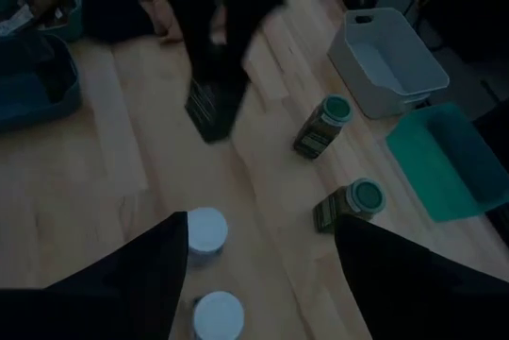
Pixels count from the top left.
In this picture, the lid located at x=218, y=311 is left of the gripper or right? left
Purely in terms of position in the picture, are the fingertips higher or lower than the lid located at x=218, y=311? higher
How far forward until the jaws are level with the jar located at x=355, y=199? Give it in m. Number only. 0.227
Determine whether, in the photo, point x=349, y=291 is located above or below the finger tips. below
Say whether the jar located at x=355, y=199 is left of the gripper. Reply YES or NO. NO
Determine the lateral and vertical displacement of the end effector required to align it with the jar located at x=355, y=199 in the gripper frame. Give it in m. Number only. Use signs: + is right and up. (0.126, -0.100)
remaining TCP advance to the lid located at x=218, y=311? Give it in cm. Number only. 11.6
